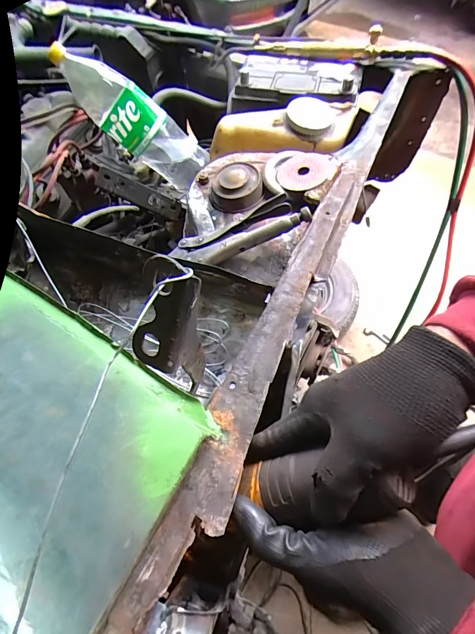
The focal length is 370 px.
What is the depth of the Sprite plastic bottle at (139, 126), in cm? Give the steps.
Edge pixels: (51, 45), (195, 177)
Real span ≈ 35.1 cm
Apparent span = sqrt((195 - 51)^2 + (177 - 45)^2) = 195 px
Distance from the camera = focal length * real span / apparent span = 370 * 35.1 / 195 = 66.6 cm
